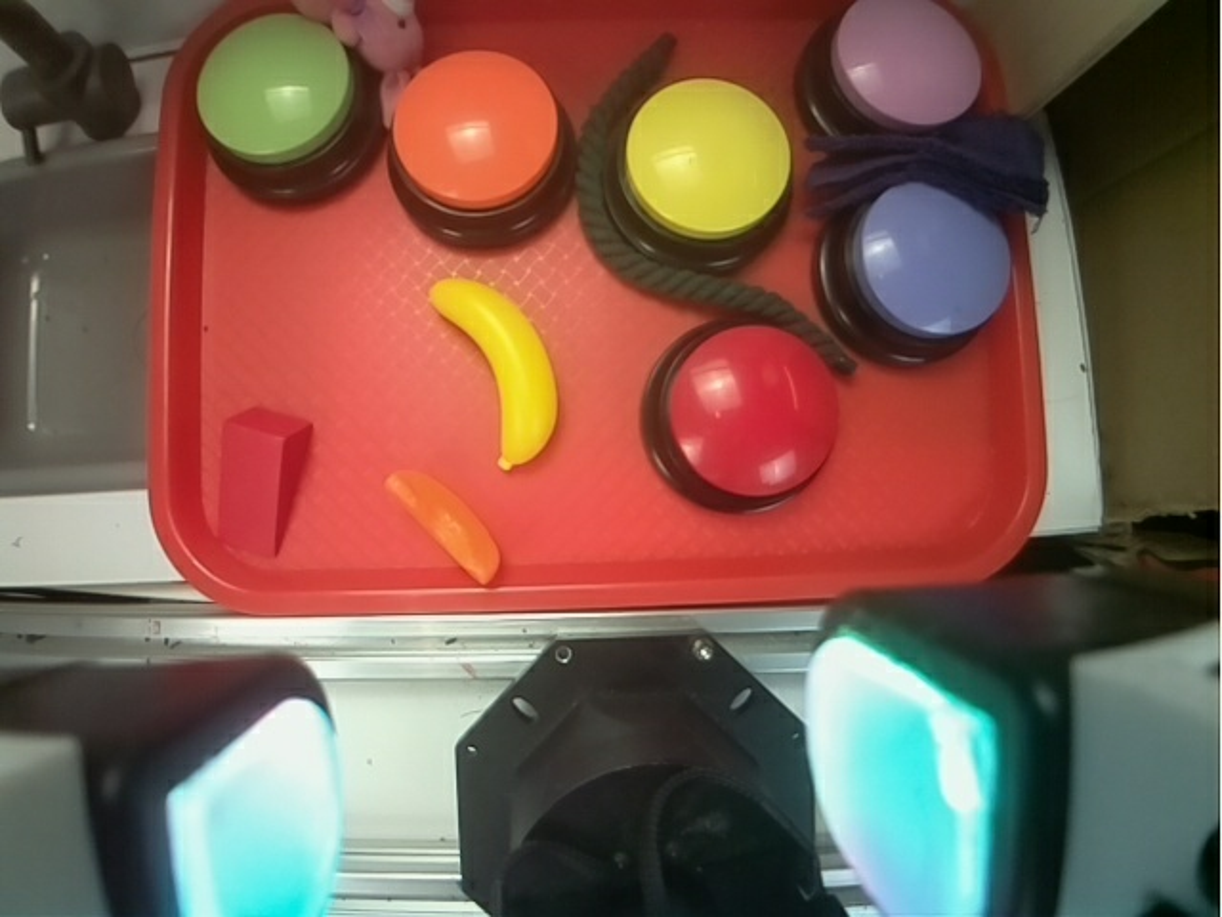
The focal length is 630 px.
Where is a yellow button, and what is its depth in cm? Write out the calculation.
Position in the image: (707, 157)
Endpoints: (648, 100), (764, 216)
Size in pixels = √((764 − 648)² + (216 − 100)²) = 164 px
True size ≈ 7.0 cm
Distance from the camera = focal length × true size / size in pixels = 630 × 7.0 / 164 = 26.9 cm
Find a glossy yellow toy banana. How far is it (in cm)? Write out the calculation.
Position in the image: (503, 333)
Endpoints: (469, 281), (540, 450)
Size in pixels = √((540 − 469)² + (450 − 281)²) = 183 px
True size ≈ 8.1 cm
Distance from the camera = focal length × true size / size in pixels = 630 × 8.1 / 183 = 27.9 cm
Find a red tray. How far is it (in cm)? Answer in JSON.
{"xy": [298, 314], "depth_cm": 28.9}
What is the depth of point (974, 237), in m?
0.27
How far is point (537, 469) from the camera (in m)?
0.29
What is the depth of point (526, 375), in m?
0.27
